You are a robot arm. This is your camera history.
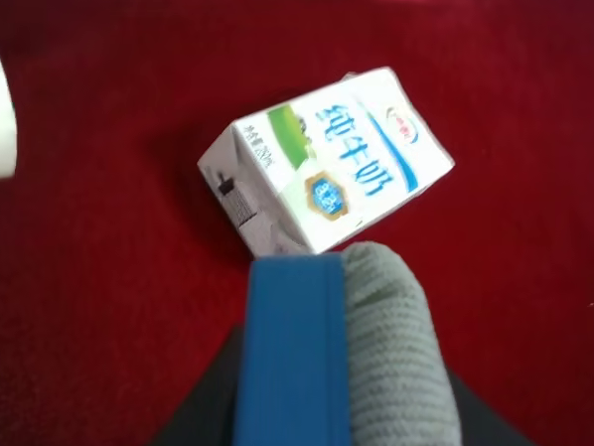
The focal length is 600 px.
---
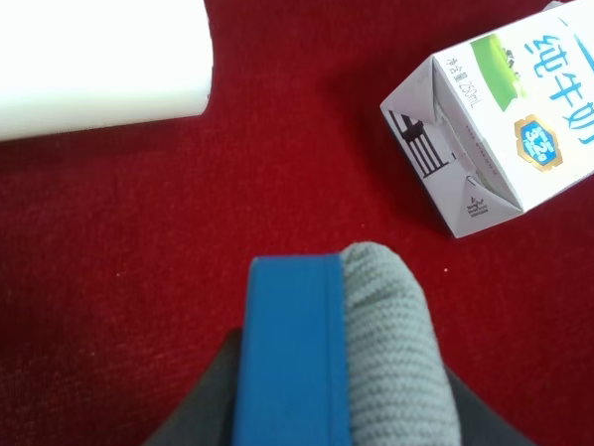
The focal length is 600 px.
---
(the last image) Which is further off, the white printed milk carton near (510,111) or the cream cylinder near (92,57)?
The white printed milk carton is the farther one.
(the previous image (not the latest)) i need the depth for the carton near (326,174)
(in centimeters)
Close to 25.6 cm.
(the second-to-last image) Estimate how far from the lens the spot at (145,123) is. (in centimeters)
It's about 27.0 cm away.
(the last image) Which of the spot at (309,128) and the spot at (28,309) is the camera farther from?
The spot at (309,128) is further.
